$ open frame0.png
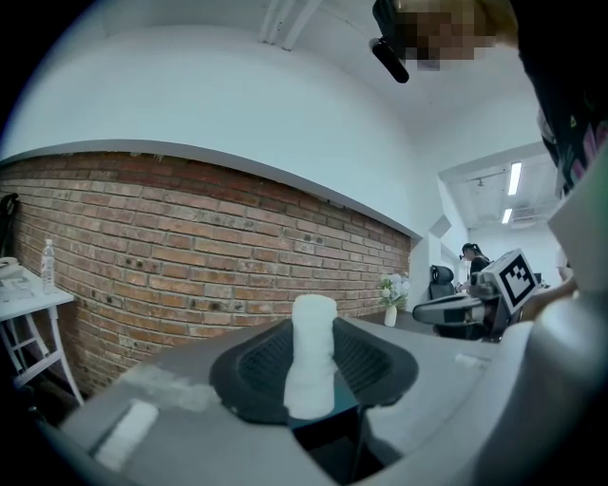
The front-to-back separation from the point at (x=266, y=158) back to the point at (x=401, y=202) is 428 mm.
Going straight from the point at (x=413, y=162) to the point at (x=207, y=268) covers 1652 mm.
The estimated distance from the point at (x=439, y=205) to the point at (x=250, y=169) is 1531 mm.
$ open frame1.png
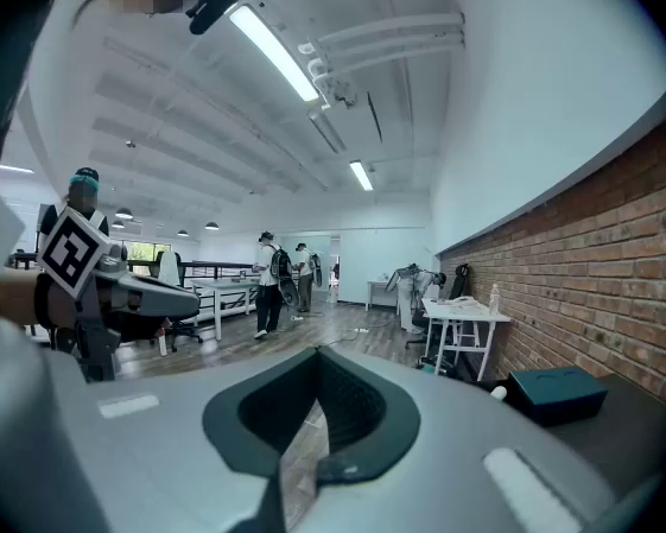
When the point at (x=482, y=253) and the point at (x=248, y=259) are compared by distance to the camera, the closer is the point at (x=482, y=253).
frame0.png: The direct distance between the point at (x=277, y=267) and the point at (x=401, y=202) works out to 972 mm.
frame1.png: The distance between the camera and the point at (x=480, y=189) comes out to 1226 mm.
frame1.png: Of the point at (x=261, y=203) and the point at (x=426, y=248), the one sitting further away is the point at (x=261, y=203).
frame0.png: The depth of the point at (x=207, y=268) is 501 mm.
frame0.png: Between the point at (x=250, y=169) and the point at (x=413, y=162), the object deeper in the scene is the point at (x=413, y=162).
